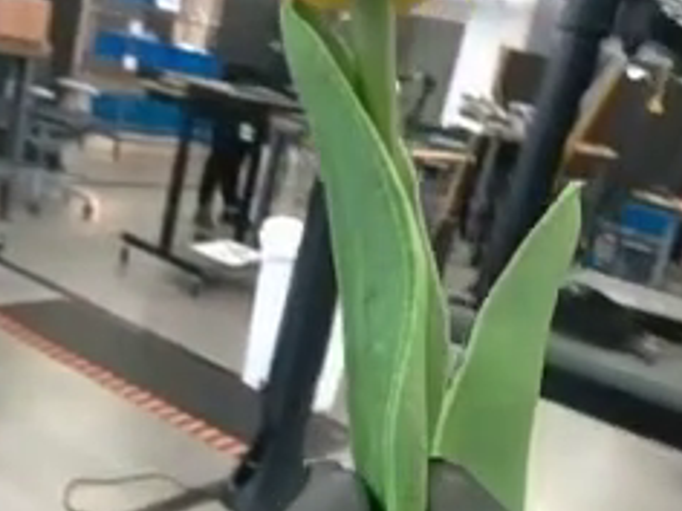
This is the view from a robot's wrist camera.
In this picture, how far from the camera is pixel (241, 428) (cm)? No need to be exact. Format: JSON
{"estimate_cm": 304}

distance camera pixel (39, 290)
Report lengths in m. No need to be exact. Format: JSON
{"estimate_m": 3.99}

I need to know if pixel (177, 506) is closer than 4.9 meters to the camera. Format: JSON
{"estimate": true}

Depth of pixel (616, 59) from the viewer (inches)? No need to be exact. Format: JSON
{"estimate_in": 43}

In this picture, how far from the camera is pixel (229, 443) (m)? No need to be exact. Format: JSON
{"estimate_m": 2.93}

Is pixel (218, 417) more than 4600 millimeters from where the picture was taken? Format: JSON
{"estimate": false}

